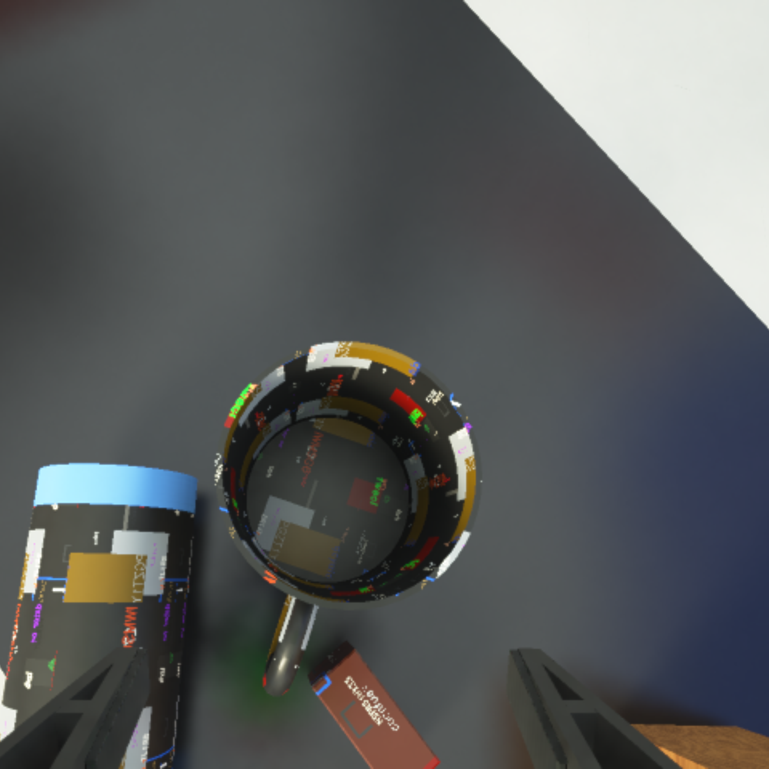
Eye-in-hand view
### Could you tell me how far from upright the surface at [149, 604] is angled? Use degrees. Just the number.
47

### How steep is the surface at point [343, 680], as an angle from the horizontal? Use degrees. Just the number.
0

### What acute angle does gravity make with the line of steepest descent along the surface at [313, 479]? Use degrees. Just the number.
90

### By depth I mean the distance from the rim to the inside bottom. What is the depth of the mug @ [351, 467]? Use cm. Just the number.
9.3

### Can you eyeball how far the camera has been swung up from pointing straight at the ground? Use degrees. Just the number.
19

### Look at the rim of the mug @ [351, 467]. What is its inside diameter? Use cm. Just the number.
9.0

